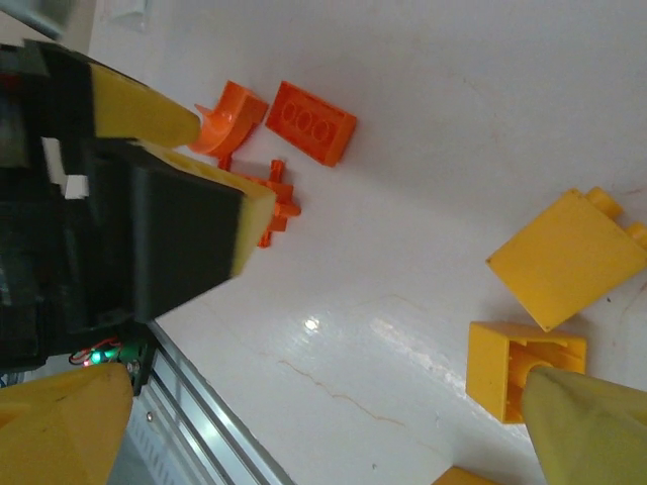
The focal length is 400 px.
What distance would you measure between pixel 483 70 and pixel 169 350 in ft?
1.105

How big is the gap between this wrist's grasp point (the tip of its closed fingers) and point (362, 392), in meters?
0.137

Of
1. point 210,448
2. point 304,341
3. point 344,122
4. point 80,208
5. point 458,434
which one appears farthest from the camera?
point 210,448

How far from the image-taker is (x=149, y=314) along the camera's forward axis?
13.7 cm

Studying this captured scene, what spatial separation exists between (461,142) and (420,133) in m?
0.023

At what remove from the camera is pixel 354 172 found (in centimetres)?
22.9

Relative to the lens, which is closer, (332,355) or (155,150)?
(155,150)

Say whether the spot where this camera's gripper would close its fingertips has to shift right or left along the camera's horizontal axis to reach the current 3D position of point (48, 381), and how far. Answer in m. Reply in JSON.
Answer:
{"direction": "left", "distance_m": 0.058}

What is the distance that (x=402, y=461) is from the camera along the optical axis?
0.660ft

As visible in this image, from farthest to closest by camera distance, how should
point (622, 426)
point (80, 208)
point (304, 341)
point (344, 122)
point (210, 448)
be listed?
point (210, 448) → point (304, 341) → point (344, 122) → point (80, 208) → point (622, 426)

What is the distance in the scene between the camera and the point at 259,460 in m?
0.277

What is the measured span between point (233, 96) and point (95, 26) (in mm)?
386

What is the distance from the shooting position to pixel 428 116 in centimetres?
19.8

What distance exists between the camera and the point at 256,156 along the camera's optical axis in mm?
289

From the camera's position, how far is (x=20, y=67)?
15.0 cm

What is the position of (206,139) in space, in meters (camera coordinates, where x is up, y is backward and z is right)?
(0.079, -0.307, -0.089)

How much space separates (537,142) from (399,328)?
0.107 metres

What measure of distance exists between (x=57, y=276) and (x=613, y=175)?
0.671 ft

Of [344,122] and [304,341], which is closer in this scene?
[344,122]

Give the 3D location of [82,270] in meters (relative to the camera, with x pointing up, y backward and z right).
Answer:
(-0.009, -0.124, -0.075)

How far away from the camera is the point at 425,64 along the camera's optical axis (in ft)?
0.658

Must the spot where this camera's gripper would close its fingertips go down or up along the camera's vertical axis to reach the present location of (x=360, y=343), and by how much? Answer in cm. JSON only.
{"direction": "down", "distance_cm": 2.2}

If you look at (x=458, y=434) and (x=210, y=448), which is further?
(x=210, y=448)

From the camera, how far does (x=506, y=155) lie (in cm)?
17.2

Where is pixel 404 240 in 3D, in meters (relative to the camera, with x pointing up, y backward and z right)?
(0.001, -0.205, 0.043)

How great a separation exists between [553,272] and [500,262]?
0.017 metres

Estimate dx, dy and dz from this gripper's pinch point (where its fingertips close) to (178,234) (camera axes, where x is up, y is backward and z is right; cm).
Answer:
(3.6, -3.3, -4.7)
